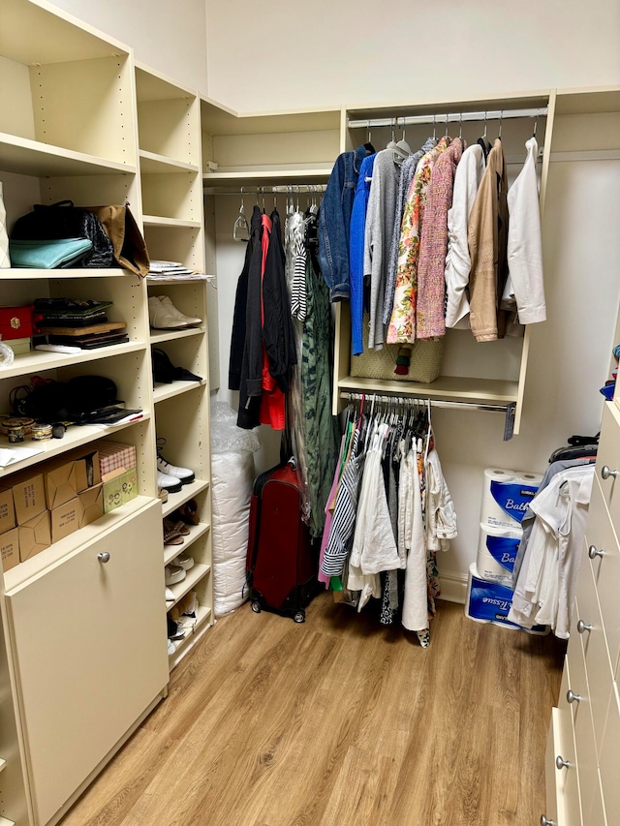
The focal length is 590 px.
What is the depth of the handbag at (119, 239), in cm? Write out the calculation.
Endpoints: (105, 205), (145, 276)
Physical size ≈ 25.2 cm
Size in pixels = √((145 − 105)² + (276 − 205)²) = 81 px
Depth = focal length × physical size ÷ size in pixels = 590 × 25.2 ÷ 81 = 183.6 cm
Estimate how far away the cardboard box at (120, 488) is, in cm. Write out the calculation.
Endpoints: (135, 468), (104, 513)
Physical size ≈ 18.4 cm
Size in pixels = √((135 − 104)² + (513 − 468)²) = 55 px
Depth = focal length × physical size ÷ size in pixels = 590 × 18.4 ÷ 55 = 197.4 cm
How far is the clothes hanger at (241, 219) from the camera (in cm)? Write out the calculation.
Endpoints: (241, 187), (240, 242)
Physical size ≈ 25.9 cm
Size in pixels = √((241 − 240)² + (242 − 187)²) = 55 px
Depth = focal length × physical size ÷ size in pixels = 590 × 25.9 ÷ 55 = 277.8 cm
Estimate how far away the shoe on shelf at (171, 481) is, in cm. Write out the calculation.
Endpoints: (156, 475), (182, 485)
Physical size ≈ 11.0 cm
Size in pixels = √((182 − 156)² + (485 − 475)²) = 28 px
Depth = focal length × physical size ÷ size in pixels = 590 × 11.0 ÷ 28 = 231.8 cm
